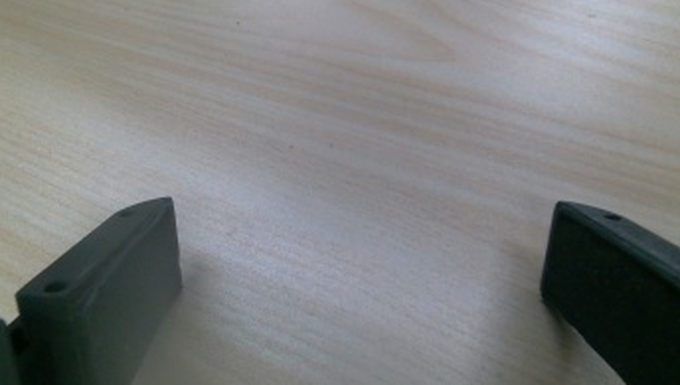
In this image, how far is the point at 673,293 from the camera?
2.48 inches

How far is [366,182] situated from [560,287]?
5.0 centimetres

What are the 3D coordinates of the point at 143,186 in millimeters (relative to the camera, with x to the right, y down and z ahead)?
(-52, -2, 111)

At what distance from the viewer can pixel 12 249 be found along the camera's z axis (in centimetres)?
10.1

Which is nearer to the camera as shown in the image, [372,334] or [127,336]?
[127,336]

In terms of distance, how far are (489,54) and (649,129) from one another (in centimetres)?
5.0

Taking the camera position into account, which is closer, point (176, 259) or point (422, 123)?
point (176, 259)

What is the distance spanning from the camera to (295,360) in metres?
0.092

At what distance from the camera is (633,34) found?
14.4 cm

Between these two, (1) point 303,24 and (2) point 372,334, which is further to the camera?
(1) point 303,24

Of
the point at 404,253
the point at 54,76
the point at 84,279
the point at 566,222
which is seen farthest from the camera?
the point at 54,76

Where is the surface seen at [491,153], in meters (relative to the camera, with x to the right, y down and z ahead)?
(0.041, -0.011, 0.119)

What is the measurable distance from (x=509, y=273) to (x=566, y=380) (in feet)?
0.081

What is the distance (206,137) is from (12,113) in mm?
59

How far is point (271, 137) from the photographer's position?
0.120 metres

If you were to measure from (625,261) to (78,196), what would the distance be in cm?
12.1

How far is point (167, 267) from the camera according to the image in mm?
82

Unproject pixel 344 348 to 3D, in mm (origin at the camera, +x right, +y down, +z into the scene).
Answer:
(1, 34, 93)

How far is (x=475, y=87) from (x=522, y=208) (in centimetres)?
4.1

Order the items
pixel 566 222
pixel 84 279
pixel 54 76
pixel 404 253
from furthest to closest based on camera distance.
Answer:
pixel 54 76 → pixel 404 253 → pixel 566 222 → pixel 84 279

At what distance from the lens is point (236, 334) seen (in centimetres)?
9.4

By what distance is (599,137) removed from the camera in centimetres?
12.3

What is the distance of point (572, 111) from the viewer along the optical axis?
0.419 ft
